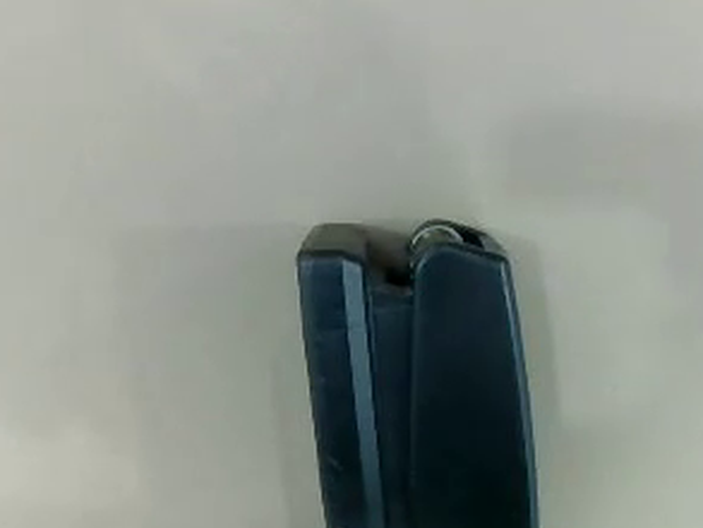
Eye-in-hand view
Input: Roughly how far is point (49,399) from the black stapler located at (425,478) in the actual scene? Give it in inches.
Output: They're about 3.4 in apart.
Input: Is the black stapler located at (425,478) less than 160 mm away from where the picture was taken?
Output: Yes.
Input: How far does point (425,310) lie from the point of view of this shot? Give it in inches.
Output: The depth is 4.9 in.
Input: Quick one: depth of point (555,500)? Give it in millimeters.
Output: That's 163 mm.
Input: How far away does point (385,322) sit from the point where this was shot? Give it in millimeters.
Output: Roughly 126 mm.
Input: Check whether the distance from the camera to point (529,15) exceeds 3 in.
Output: Yes.
